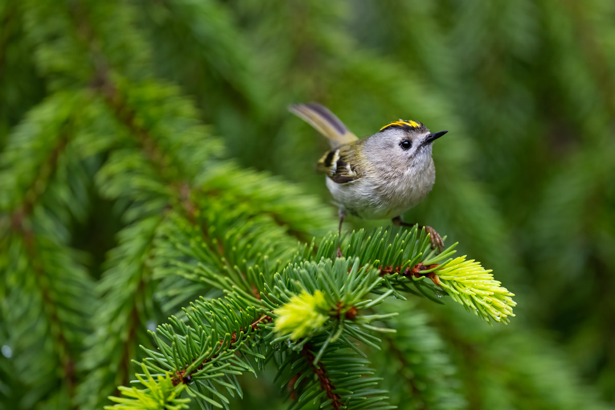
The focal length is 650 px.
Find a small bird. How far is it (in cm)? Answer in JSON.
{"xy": [376, 167], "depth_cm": 23.7}
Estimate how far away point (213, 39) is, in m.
0.268
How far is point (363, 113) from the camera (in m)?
0.288
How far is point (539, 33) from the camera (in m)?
0.331
